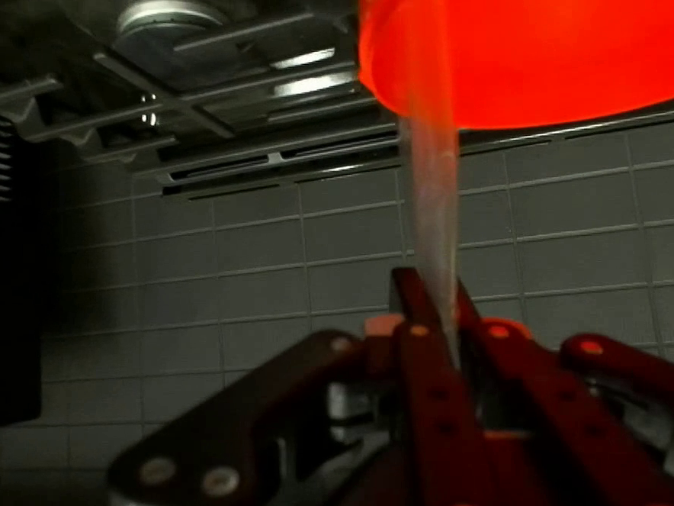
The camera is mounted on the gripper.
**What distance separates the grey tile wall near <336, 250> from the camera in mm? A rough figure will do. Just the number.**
537

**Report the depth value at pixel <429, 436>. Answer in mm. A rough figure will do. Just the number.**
87

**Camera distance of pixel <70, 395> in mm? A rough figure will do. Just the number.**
616

